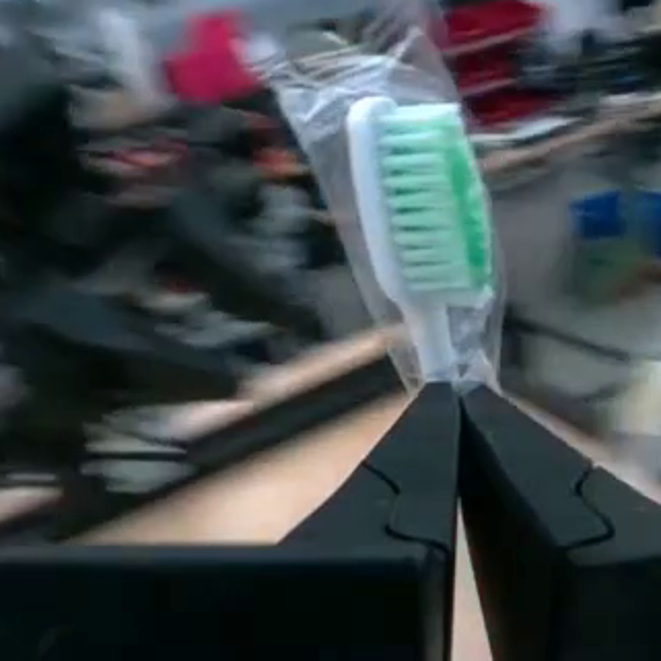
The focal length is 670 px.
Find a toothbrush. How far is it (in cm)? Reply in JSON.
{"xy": [423, 219], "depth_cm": 11.4}
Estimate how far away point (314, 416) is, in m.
0.62
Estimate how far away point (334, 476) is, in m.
0.55
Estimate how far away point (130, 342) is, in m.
0.22
